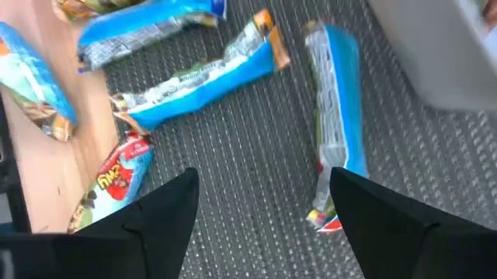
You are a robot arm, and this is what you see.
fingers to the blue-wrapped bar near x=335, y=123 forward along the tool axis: 4.8 cm
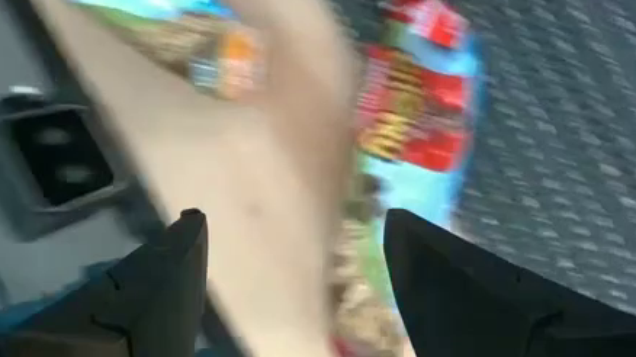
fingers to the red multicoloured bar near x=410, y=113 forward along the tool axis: 3.9 cm
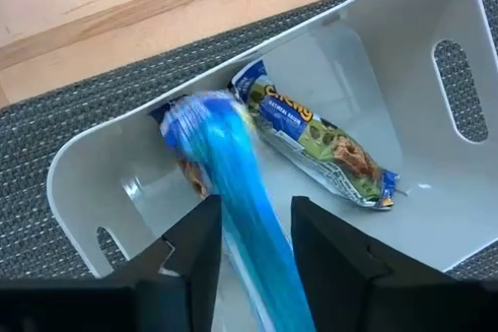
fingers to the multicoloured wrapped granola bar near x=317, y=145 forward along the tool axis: 8.6 cm
